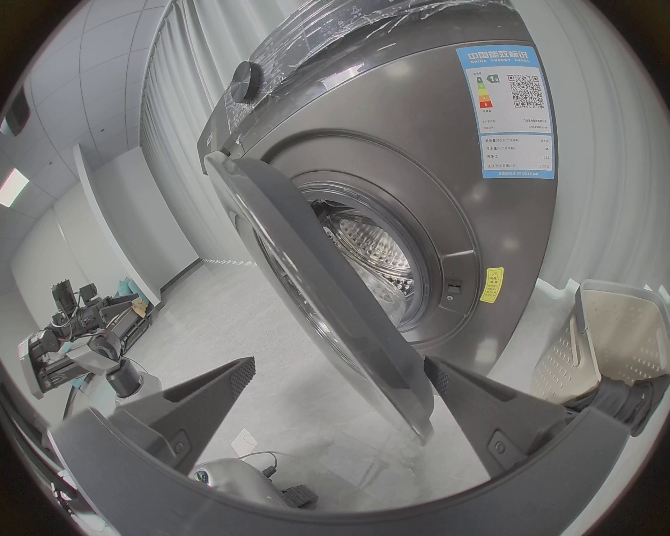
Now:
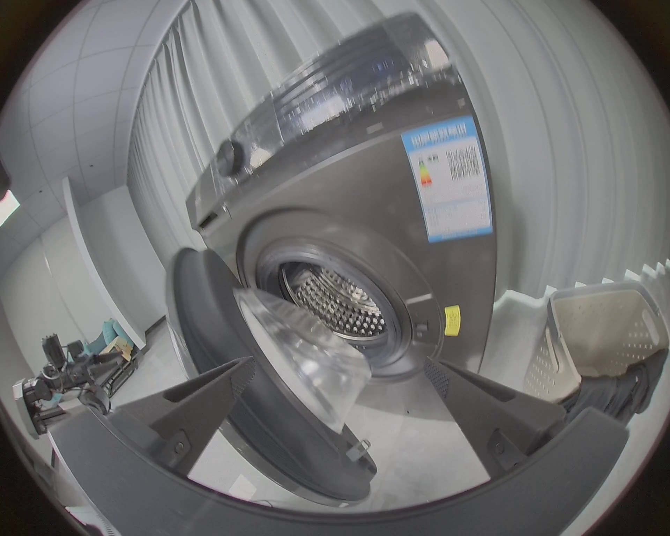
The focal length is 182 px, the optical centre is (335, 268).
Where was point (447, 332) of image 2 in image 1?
[483, 298]
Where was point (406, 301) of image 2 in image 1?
[442, 255]
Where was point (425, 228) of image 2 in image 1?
[480, 160]
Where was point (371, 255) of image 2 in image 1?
[408, 192]
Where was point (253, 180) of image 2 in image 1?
[272, 103]
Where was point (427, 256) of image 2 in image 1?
[478, 197]
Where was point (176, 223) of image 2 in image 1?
[191, 180]
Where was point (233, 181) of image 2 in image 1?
[249, 108]
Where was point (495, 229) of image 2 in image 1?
[556, 176]
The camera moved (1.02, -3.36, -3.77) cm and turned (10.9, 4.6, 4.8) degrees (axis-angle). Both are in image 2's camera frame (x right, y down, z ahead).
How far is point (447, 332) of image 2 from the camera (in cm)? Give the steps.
In image 1: (483, 298)
Lens distortion: too large to triangulate
Estimated depth ~ 22.5 cm
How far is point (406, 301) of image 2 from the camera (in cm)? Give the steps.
In image 1: (442, 255)
Lens distortion: too large to triangulate
Estimated depth ~ 23.9 cm
